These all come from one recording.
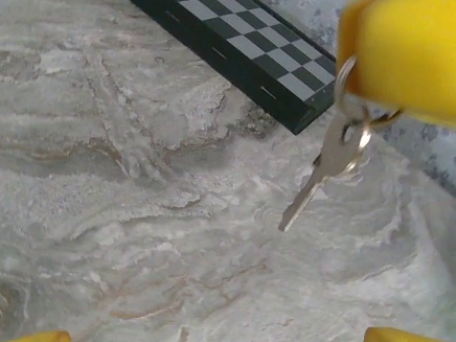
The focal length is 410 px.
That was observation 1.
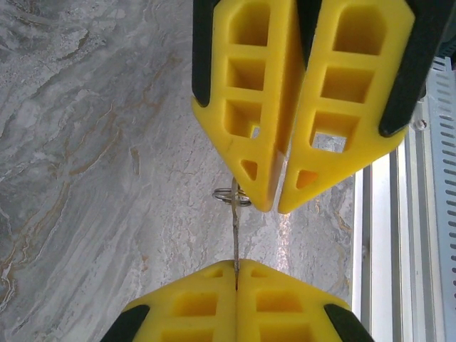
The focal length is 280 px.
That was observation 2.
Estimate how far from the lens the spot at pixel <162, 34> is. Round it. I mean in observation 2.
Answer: 27 centimetres.
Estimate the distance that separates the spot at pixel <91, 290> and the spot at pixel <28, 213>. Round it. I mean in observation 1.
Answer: 7 centimetres.
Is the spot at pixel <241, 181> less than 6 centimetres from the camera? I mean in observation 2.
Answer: No.
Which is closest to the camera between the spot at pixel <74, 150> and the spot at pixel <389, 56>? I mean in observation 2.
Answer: The spot at pixel <389, 56>.
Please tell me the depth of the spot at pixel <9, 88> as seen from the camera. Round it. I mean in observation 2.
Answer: 22 centimetres.
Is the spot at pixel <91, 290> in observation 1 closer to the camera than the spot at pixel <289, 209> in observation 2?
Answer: No.
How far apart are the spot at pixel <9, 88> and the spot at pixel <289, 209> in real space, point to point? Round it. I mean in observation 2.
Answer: 26 centimetres.
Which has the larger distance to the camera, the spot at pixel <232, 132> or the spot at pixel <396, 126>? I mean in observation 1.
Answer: The spot at pixel <396, 126>.
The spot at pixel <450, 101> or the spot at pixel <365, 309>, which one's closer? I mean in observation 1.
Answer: The spot at pixel <450, 101>.
